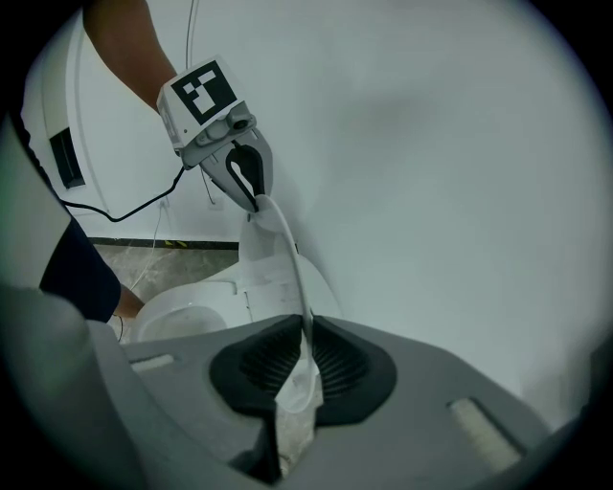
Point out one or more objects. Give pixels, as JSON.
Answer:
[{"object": "lid", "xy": [278, 239]}]

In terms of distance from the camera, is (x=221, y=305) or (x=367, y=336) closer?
(x=367, y=336)

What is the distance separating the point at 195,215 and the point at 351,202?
34.95 inches

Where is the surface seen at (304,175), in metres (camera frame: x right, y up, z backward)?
(-0.019, 0.379, -0.760)

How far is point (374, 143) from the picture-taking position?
445mm

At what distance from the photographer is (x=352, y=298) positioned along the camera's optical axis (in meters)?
0.53

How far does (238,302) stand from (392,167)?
644 mm

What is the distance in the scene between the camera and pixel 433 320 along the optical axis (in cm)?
25.8

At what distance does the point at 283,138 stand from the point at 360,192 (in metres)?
0.44

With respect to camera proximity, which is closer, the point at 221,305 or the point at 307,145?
the point at 221,305

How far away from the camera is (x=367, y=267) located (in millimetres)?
484

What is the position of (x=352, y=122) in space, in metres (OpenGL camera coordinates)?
(0.207, 0.556, -0.530)

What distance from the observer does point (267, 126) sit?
53.0 centimetres

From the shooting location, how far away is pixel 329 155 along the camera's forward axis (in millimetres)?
689

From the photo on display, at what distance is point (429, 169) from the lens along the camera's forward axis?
0.925ft

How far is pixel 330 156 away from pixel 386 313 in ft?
2.45

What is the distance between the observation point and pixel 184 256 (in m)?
0.84

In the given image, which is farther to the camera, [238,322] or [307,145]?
[307,145]
